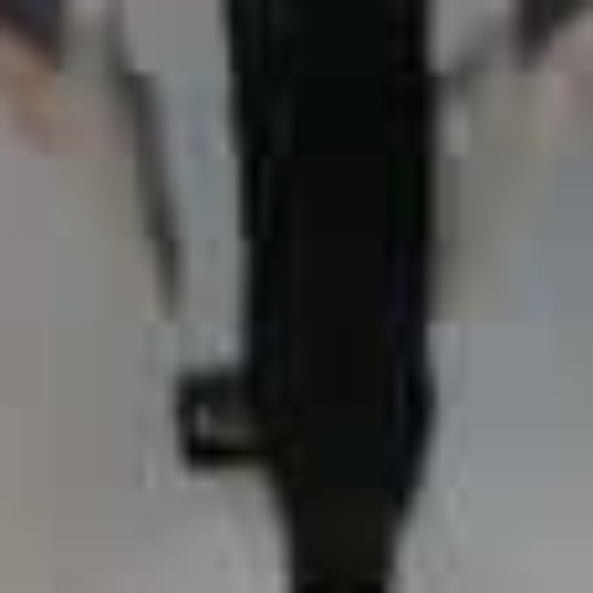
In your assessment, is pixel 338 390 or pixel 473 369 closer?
pixel 338 390

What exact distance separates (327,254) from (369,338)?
0.050ft

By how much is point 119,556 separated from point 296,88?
15.1 centimetres

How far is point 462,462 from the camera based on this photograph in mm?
269

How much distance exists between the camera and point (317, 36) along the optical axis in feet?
0.49

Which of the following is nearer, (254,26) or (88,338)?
(254,26)

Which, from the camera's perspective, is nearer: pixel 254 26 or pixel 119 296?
pixel 254 26

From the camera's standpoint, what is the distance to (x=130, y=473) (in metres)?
0.26

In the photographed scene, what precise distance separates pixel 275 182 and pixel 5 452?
124 mm

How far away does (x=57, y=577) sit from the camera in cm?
26.5

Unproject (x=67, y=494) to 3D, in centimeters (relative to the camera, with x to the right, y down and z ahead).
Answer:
(-5.3, 4.6, 25.7)

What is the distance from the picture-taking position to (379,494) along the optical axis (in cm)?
17.8

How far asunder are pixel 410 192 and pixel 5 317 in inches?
4.54

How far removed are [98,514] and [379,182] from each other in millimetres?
136

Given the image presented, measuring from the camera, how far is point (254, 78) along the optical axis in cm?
15.2

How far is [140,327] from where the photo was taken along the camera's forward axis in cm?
24.4

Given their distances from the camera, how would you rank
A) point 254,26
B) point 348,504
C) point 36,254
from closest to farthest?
point 254,26
point 348,504
point 36,254

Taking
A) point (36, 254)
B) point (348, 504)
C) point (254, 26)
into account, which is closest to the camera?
point (254, 26)

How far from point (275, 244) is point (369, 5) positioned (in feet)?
0.12

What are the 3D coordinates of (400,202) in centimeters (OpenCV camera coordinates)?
(1.5, -1.4, 15.8)

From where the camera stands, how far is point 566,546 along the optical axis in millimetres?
283

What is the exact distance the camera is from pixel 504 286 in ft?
0.83

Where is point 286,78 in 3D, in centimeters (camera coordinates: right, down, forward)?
(-0.1, -3.0, 15.1)
